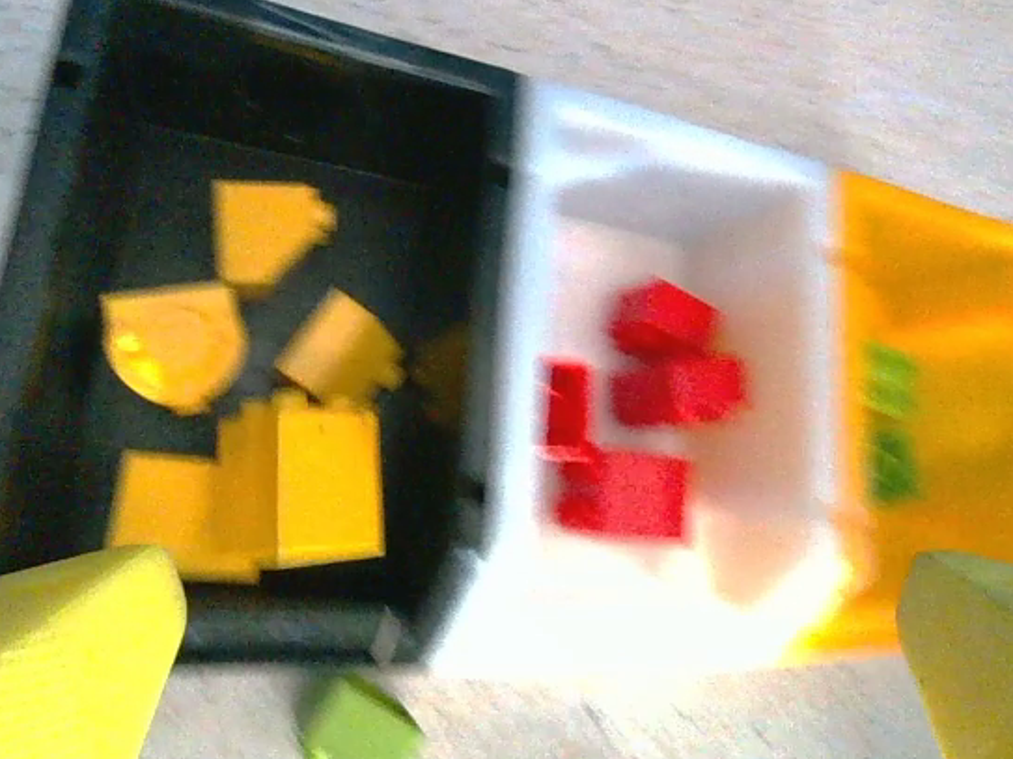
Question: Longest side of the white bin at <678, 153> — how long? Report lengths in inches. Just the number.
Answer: 7.3

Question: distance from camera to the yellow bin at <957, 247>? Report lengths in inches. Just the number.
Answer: 11.8

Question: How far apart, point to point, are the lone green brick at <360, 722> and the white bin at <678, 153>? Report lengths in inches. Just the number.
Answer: 8.0

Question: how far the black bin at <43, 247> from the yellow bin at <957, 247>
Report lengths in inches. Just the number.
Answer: 12.6

